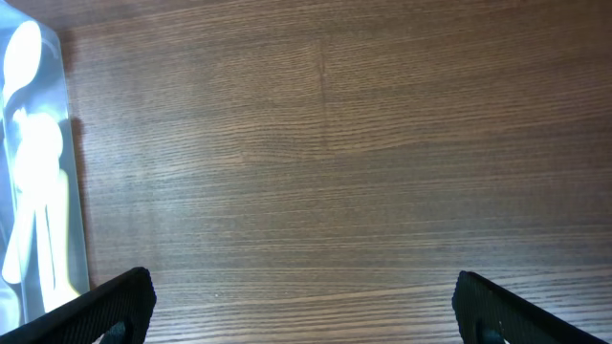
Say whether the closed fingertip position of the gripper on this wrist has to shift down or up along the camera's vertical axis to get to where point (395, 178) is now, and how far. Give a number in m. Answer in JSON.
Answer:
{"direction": "up", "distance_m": 0.029}

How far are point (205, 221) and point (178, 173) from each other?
0.162ft

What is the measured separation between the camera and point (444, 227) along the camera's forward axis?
0.26 meters

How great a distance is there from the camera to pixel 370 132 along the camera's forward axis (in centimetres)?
26.3

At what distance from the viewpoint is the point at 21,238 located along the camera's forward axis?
0.927 feet

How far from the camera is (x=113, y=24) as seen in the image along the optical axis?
0.28m

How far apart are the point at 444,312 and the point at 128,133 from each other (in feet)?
1.04

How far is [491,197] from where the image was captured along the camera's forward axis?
0.25 metres

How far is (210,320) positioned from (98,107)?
221 millimetres

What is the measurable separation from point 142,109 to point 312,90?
155 mm

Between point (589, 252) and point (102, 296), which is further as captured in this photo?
point (589, 252)

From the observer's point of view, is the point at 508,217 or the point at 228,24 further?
the point at 228,24

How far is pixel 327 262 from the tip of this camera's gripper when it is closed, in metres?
0.18

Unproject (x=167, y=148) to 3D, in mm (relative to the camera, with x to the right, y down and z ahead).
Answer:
(-122, -20, 279)

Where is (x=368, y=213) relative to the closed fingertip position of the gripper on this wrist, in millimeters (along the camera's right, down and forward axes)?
(56, 1, 169)

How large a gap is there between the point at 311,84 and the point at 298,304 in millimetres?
191

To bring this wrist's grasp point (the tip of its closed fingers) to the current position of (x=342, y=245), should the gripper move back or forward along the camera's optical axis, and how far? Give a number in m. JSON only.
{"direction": "forward", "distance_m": 0.171}

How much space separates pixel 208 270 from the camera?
0.28m

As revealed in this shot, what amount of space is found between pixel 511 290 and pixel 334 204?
0.16 m

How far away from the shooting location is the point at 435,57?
0.26m

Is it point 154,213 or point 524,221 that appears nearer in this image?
point 524,221

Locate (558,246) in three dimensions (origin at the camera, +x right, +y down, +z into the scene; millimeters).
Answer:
(208, 61, 250)

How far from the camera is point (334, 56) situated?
0.27 m

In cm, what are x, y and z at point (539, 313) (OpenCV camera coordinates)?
(5.1, 3.1, 6.6)

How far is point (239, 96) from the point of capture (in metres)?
0.27
